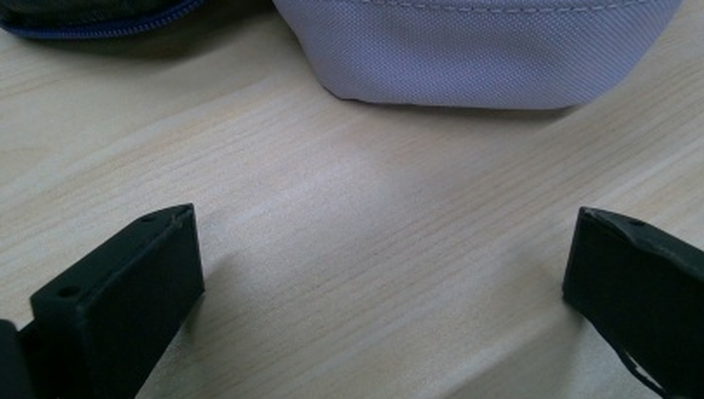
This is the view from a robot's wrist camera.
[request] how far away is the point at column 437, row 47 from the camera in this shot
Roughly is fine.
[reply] It's 0.10 metres away.
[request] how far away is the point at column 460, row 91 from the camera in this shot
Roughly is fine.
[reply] It's 0.11 metres away.
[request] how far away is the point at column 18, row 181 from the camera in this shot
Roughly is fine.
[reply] It's 0.11 metres away.
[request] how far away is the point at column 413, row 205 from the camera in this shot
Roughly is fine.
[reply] It's 0.11 metres away.
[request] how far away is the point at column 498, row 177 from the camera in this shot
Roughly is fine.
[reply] It's 0.11 metres away.
